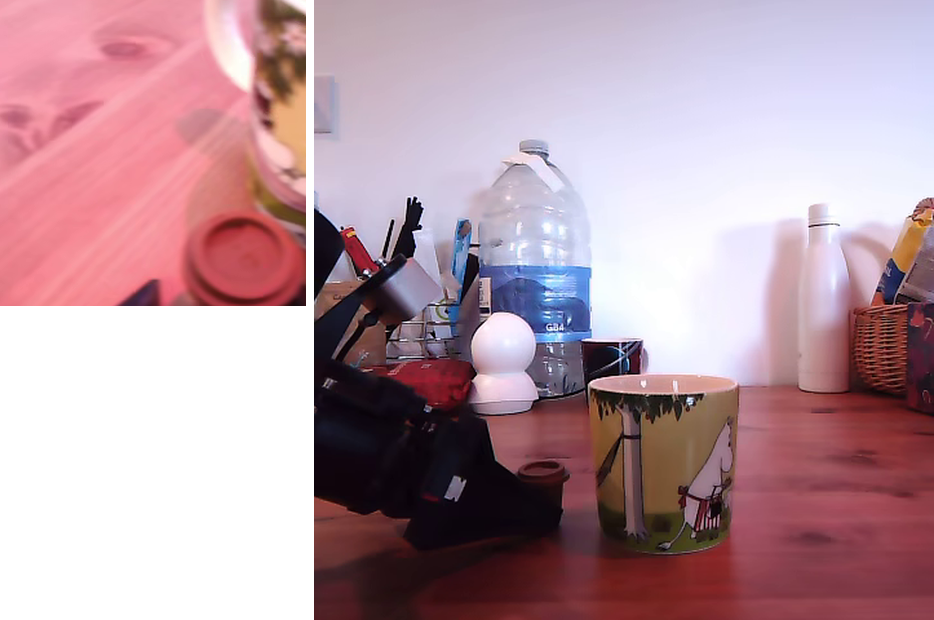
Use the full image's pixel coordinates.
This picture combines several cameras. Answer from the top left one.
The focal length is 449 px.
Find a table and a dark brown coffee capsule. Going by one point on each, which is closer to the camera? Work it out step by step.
Table: at (31, 200), depth ≈ 16.1 cm
Dark brown coffee capsule: at (243, 264), depth ≈ 11.5 cm
Compare the depths: 11.5 < 16.1
Closer to the camera: dark brown coffee capsule
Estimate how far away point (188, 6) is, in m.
0.26
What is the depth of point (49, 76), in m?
0.21
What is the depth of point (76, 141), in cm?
18.2
